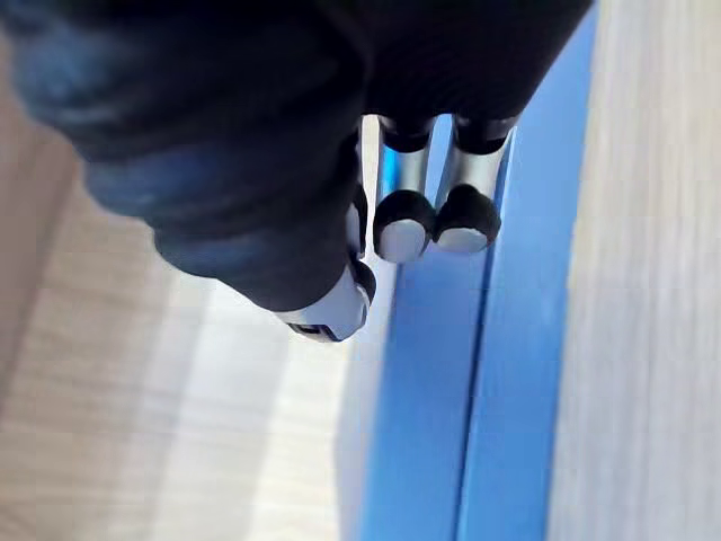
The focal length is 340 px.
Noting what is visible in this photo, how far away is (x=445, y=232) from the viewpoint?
11.0cm

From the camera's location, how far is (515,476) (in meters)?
0.154

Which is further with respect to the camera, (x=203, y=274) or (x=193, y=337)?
(x=193, y=337)

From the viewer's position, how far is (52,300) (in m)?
0.310

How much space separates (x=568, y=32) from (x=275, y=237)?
0.227 feet

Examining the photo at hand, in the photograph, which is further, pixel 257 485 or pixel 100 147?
pixel 257 485

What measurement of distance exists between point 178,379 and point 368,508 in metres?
0.260

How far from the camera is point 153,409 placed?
325mm

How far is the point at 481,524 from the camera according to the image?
15.2 centimetres

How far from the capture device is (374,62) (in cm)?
6.3

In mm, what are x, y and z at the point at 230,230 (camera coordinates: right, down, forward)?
(-23, -10, 64)

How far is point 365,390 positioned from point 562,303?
104 mm

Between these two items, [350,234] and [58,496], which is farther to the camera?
[58,496]

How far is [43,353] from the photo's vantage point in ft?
0.993

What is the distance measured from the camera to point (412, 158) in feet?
0.354

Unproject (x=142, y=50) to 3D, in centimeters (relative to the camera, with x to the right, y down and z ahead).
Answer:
(-2.5, -2.8, 4.0)

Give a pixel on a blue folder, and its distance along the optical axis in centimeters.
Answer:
[496,372], 15.2 centimeters

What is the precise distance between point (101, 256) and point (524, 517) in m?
0.386
